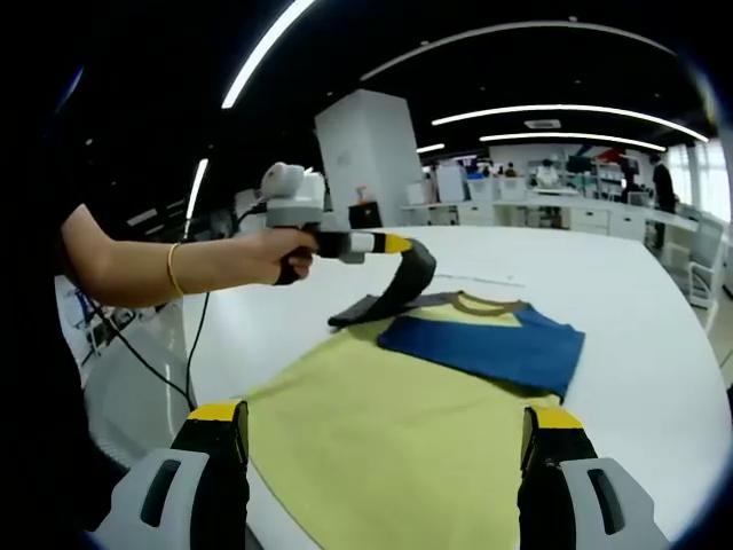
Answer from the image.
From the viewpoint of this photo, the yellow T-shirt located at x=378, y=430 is 222 mm away.
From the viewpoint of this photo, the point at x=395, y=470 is 175 mm away.
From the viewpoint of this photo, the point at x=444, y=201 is 2433 mm away.
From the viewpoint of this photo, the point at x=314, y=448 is 210 mm away.
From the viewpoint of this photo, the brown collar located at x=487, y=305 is 394 mm away.
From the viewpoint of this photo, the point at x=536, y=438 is 66 mm away.
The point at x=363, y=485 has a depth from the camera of 165 mm.
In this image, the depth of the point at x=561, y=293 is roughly 374 mm.
